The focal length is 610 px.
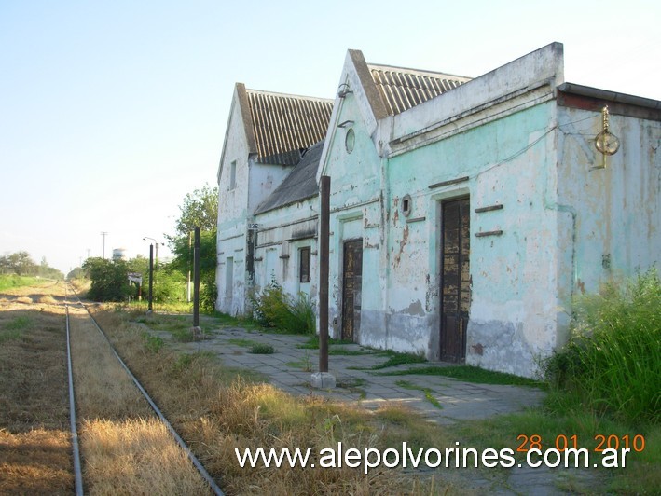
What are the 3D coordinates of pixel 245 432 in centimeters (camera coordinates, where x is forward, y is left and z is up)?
(589, 82, -177)

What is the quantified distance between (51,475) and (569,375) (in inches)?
230

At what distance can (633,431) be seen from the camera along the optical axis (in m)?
5.53

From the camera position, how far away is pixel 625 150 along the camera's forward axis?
8.95 m

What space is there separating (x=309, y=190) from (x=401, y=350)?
7405mm

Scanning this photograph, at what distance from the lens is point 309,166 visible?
21.6m

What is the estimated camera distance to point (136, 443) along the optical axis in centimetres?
576

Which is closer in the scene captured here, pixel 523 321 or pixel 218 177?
pixel 523 321

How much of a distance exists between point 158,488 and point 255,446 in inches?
43.6

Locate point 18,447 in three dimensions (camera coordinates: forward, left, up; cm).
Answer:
(587, 299, -191)

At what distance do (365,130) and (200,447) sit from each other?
9938 millimetres

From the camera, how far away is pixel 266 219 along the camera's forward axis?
22014mm

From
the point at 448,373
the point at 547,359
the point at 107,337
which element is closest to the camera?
the point at 547,359

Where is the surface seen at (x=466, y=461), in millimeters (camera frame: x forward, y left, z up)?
(5063, -1126, -1762)

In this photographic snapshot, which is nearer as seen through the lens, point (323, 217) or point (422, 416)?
point (422, 416)

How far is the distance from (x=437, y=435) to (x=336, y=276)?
998cm

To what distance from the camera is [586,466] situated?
191 inches

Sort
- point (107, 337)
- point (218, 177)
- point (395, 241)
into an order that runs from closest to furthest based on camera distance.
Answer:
point (395, 241) < point (107, 337) < point (218, 177)

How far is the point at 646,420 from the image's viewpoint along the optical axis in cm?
578

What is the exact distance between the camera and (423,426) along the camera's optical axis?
19.6ft

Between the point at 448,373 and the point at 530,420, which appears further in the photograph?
the point at 448,373

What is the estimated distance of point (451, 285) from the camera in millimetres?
11064

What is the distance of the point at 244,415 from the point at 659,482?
367cm
